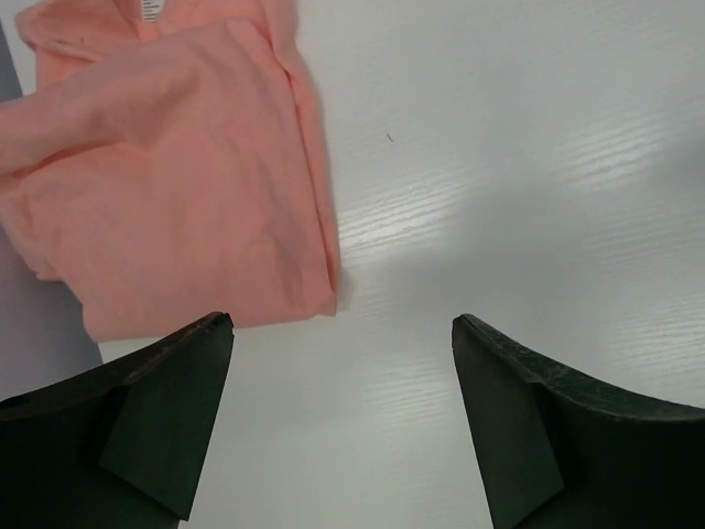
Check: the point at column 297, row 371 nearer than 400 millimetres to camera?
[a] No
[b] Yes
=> [b]
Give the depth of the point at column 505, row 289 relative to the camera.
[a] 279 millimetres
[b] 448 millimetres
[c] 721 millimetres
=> [a]
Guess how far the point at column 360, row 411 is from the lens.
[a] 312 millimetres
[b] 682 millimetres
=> [a]
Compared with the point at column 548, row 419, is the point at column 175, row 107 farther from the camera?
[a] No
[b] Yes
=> [b]
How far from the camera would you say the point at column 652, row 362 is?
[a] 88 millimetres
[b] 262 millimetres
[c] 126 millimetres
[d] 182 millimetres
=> [b]
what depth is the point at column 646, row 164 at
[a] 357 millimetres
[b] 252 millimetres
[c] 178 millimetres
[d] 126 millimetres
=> [b]
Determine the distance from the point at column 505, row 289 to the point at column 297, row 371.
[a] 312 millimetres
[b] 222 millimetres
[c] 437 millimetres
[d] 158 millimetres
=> [d]
